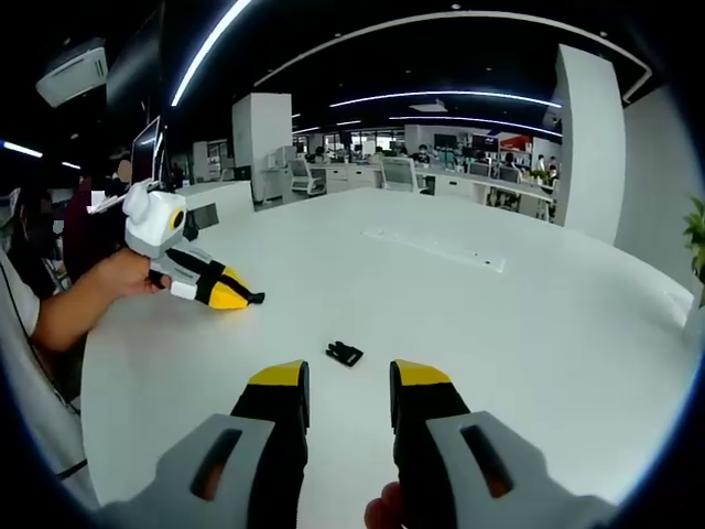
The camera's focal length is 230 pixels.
Q1. From the camera, how far is the spot at pixel (461,115)?
A1. 4055 millimeters

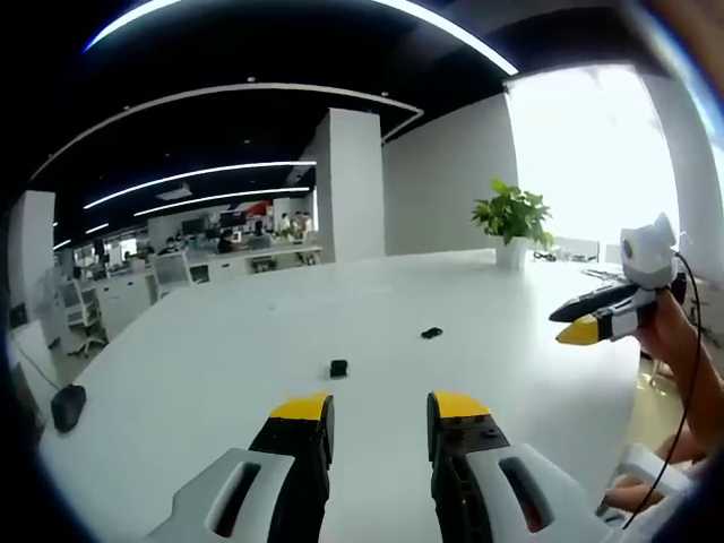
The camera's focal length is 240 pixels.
Q2. From the camera, how far is the spot at pixel (394,226)?
A2. 3658 millimeters

